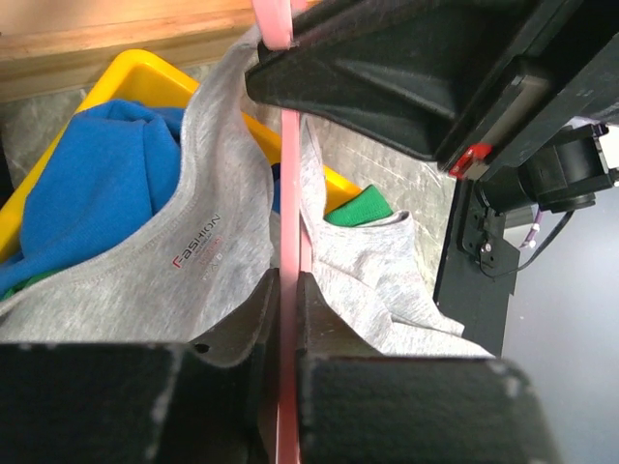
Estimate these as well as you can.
How far from the camera would you say the point at 561,72 is (cm)? -> 10.1 cm
What distance separates the point at 50,56 from the camera (cm)? -> 25.0 cm
I want to know how far the point at 360,97 is from the camera. I need it in cm. -> 14.6 cm
